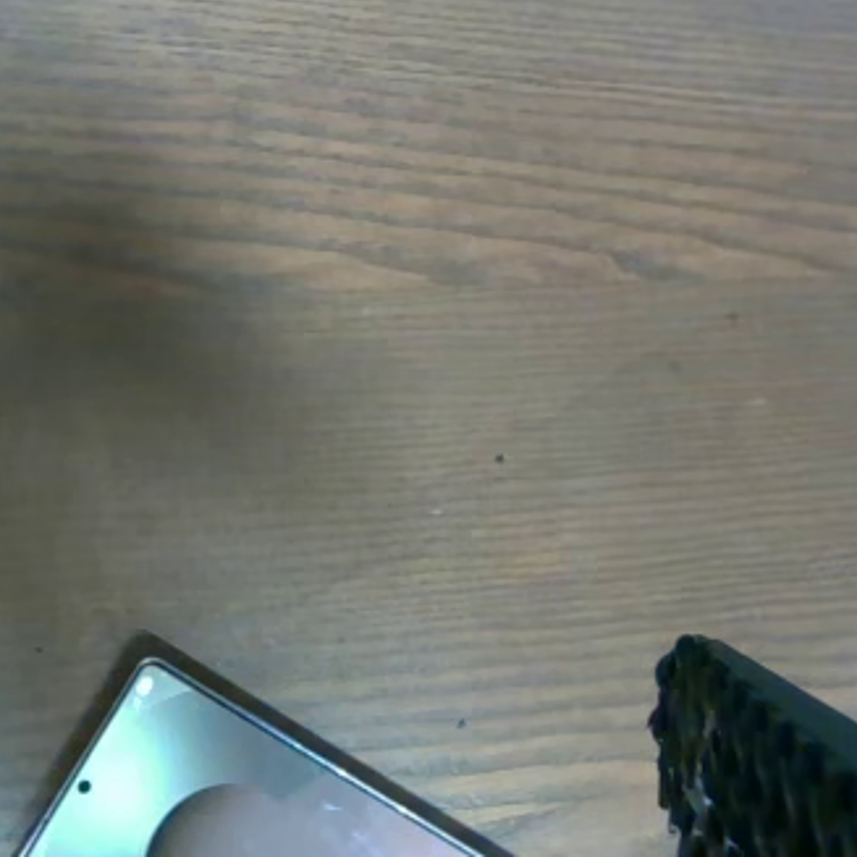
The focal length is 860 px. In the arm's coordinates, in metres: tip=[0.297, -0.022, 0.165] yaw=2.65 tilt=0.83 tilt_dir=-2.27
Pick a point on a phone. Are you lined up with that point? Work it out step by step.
Phone: pixel (203, 777)
Where the gripper would land, going straight down: (180, 691)
Error right in the picture ≈ 0.008 m
Error up in the picture ≈ -0.023 m
Picture right, in the arm's axes = (cos(yaw), sin(yaw)) = (cos(2.65), sin(2.65)) = (-0.882, 0.472)
Picture up, in the arm's axes = (-sin(yaw), cos(yaw)) = (-0.472, -0.882)
Move = error right × picture right + error up × picture up = 0.008 × (-0.882, 0.472) + (-0.023) × (-0.472, -0.882) = (0.004, 0.024) m
New position = tip + move = (0.297, -0.022) + (0.004, 0.024) = (0.301, 0.002) m
Length of the move = √(0.004² + 0.024²) = 0.024 m
Lined up (within 0.02 m)? 0.024 ≥ 0.02, so no
